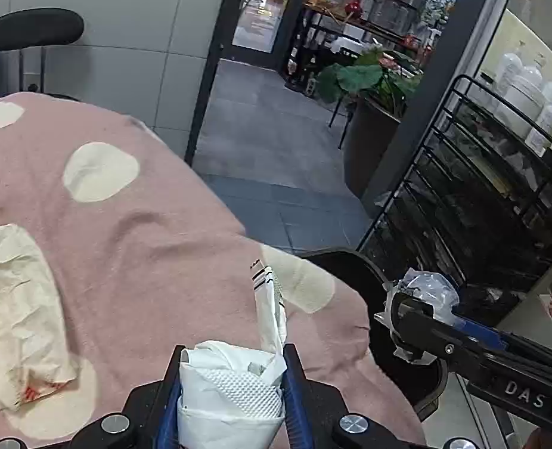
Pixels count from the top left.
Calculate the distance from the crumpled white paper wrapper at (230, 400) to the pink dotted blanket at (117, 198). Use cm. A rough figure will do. 22 cm
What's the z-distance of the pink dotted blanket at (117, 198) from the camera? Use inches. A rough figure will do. 11 in
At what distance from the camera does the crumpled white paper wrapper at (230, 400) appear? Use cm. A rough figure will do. 9 cm
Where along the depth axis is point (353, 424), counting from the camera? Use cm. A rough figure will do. 7 cm
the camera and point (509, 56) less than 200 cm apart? yes
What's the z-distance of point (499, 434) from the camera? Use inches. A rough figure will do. 38 in
